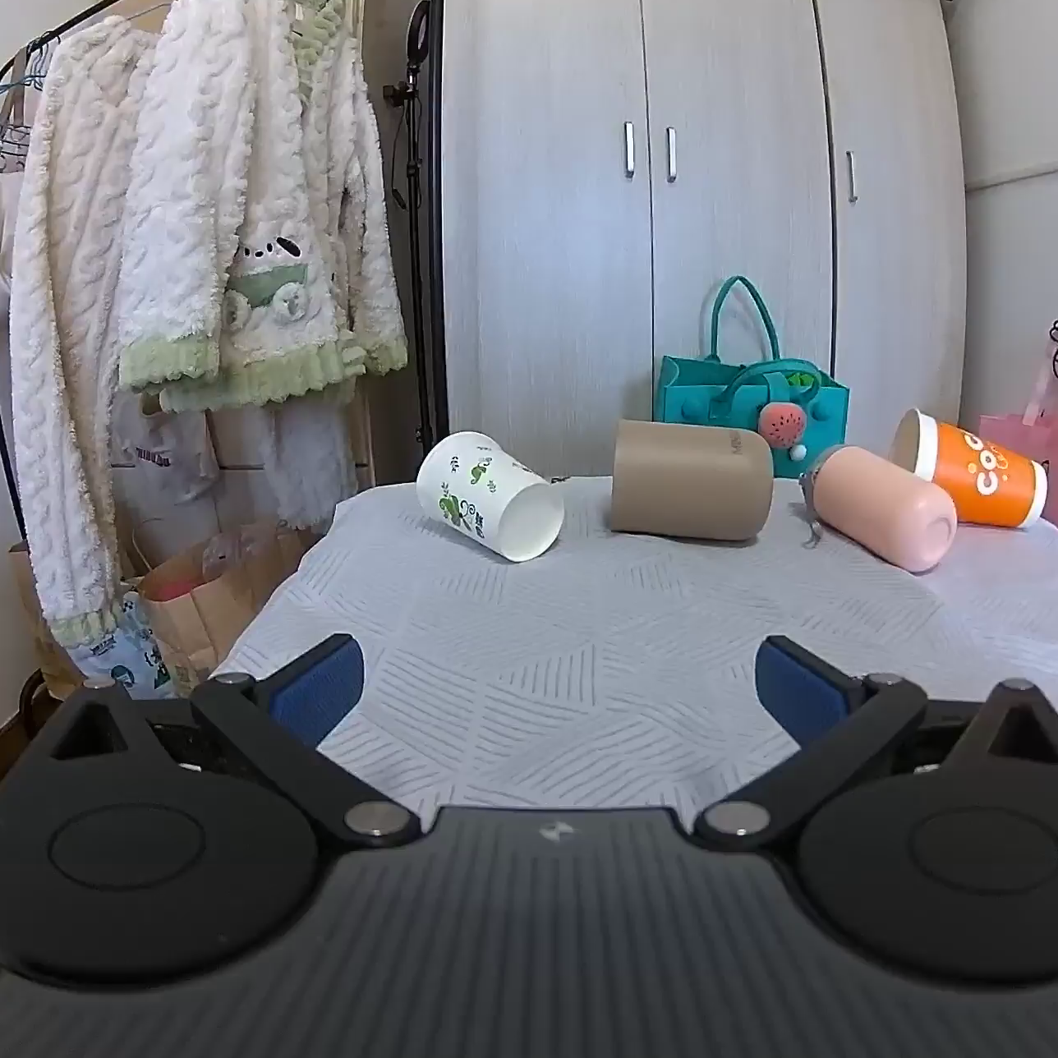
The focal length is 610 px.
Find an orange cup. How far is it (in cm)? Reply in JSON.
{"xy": [999, 489], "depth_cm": 39.0}
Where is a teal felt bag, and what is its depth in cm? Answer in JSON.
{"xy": [707, 392], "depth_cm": 83.1}
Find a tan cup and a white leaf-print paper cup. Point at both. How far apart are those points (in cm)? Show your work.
Tan cup: at (684, 481), depth ≈ 37.4 cm
White leaf-print paper cup: at (474, 489), depth ≈ 36.8 cm
Gap in the image plane ≈ 12.9 cm
Depth gap = 37.4 - 36.8 = 0.6 cm
Total distance = sqrt(gap in the image plane^2 + depth gap^2) = sqrt(12.9^2 + 0.6^2) = 12.9 cm
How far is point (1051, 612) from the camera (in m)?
0.278
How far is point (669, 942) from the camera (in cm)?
4.3
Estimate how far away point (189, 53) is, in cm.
43.6
